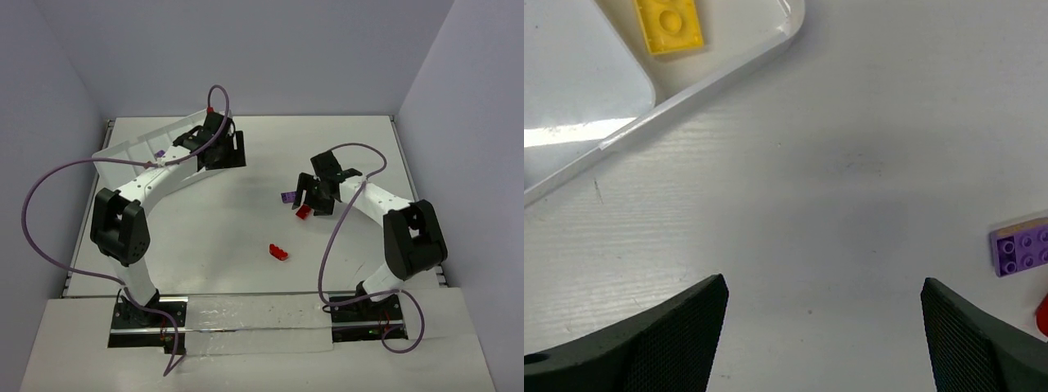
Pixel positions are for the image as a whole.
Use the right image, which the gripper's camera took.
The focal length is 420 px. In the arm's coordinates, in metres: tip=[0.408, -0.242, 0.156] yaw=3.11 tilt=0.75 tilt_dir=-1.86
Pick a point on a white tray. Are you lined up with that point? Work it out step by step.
White tray: at (714, 83)
Going straight down, the gripper lands at: (784, 227)
Error right in the picture ~ -0.043 m
Error up in the picture ~ 0.091 m
Picture right, in the arm's axes = (cos(yaw), sin(yaw)) = (cos(3.11), sin(3.11)) = (-1.000, 0.032)
Picture up, in the arm's axes = (-sin(yaw), cos(yaw)) = (-0.032, -1.000)
Move = error right * picture right + error up * picture up = -0.043 * (-1.000, 0.032) + 0.091 * (-0.032, -1.000) = (0.040, -0.092) m
Target = tip + move = (0.408, -0.242) + (0.040, -0.092) = (0.448, -0.334) m
Length of the move = sqrt(0.040**2 + (-0.092)**2) = 0.100 m
Lined up (within 0.02 m)? 0.100 >= 0.02, so no
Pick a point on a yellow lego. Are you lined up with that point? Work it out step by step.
Yellow lego: at (665, 13)
Going straight down, the gripper lands at: (784, 227)
Error right in the picture ~ -0.067 m
Error up in the picture ~ 0.125 m
Picture right, in the arm's axes = (cos(yaw), sin(yaw)) = (cos(3.11), sin(3.11)) = (-1.000, 0.032)
Picture up, in the arm's axes = (-sin(yaw), cos(yaw)) = (-0.032, -1.000)
Move = error right * picture right + error up * picture up = -0.067 * (-1.000, 0.032) + 0.125 * (-0.032, -1.000) = (0.063, -0.127) m
Target = tip + move = (0.408, -0.242) + (0.063, -0.127) = (0.471, -0.369) m
Length of the move = sqrt(0.063**2 + (-0.127)**2) = 0.142 m
Lined up (within 0.02 m)? 0.142 >= 0.02, so no
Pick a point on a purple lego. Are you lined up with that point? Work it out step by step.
Purple lego: at (1030, 247)
Going straight down, the gripper lands at: (784, 227)
Error right in the picture ~ 0.183 m
Error up in the picture ~ -0.016 m
Picture right, in the arm's axes = (cos(yaw), sin(yaw)) = (cos(3.11), sin(3.11)) = (-1.000, 0.032)
Picture up, in the arm's axes = (-sin(yaw), cos(yaw)) = (-0.032, -1.000)
Move = error right * picture right + error up * picture up = 0.183 * (-1.000, 0.032) + (-0.016) * (-0.032, -1.000) = (-0.182, 0.022) m
Target = tip + move = (0.408, -0.242) + (-0.182, 0.022) = (0.226, -0.220) m
Length of the move = sqrt((-0.182)**2 + 0.022**2) = 0.183 m
Lined up (within 0.02 m)? 0.183 >= 0.02, so no
